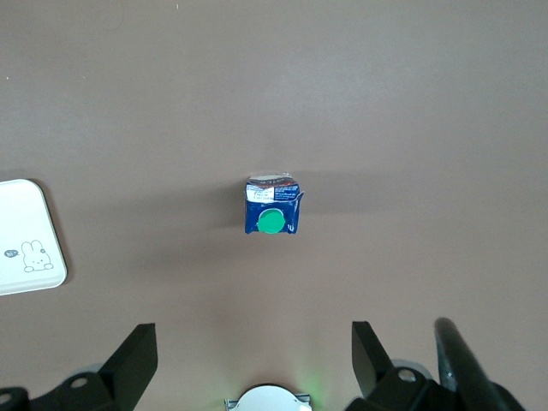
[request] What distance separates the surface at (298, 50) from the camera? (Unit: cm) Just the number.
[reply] 56.5
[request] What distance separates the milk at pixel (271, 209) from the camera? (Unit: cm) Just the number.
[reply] 42.0
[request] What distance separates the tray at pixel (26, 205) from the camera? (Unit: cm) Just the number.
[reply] 62.4
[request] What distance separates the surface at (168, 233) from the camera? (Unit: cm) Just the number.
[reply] 64.1
